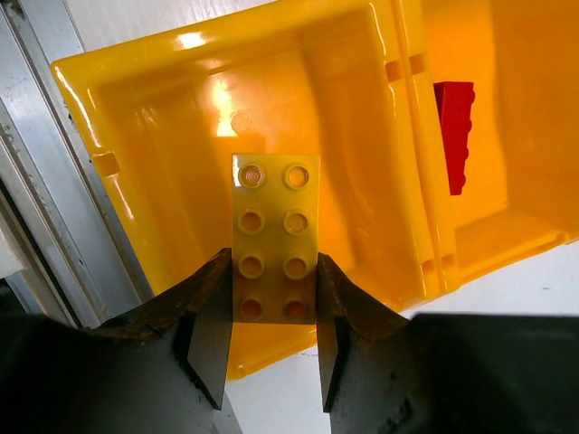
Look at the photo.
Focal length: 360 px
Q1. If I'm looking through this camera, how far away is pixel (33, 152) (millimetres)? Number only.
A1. 194

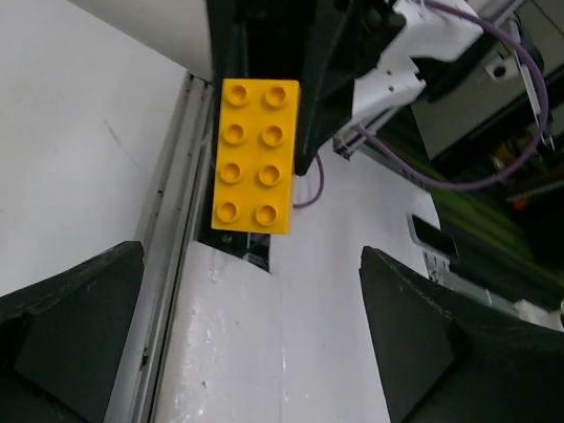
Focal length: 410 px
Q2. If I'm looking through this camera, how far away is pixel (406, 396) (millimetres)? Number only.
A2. 102

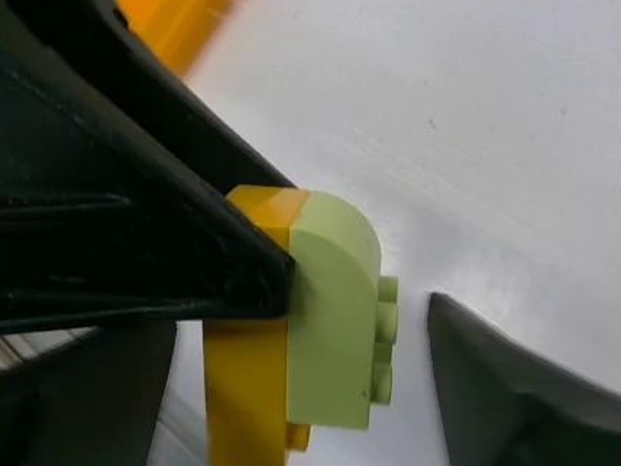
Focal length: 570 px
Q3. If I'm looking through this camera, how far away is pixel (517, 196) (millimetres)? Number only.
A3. 328

